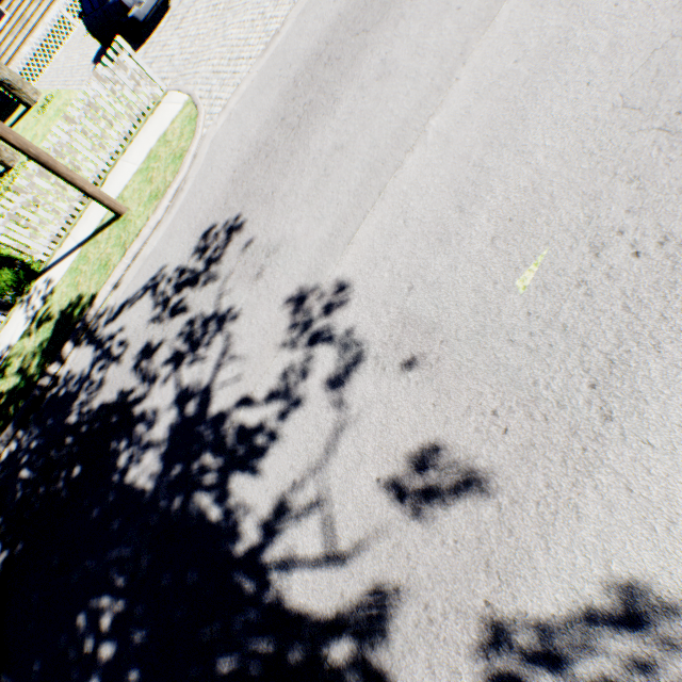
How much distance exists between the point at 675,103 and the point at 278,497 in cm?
509

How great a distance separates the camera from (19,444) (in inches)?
241

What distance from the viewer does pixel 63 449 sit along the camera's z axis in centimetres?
543

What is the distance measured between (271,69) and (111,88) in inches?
168

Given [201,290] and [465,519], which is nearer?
[465,519]

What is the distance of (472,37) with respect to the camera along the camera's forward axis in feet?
14.3

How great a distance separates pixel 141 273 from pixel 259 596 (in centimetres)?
554

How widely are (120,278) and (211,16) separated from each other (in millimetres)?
8069

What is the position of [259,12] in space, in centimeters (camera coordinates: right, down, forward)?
(-183, -737, 764)

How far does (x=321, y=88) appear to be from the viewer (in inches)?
218

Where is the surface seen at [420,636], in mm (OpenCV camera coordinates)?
(585, 2180, 2514)

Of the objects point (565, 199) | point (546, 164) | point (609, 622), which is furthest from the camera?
point (546, 164)

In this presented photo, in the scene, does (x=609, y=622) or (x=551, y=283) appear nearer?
(x=609, y=622)

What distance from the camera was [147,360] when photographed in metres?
5.20

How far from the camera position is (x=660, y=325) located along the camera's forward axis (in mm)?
2498

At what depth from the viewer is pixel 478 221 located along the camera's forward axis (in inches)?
136

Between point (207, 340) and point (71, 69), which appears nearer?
point (207, 340)

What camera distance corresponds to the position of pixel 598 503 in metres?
2.32

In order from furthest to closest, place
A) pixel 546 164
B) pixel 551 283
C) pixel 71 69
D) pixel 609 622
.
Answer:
pixel 71 69, pixel 546 164, pixel 551 283, pixel 609 622

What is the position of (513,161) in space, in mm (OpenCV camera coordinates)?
(1766, -1843, 3500)

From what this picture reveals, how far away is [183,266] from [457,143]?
14.5 feet

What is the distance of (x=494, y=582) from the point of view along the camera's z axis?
95.5 inches

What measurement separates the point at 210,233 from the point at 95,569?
4.87 meters
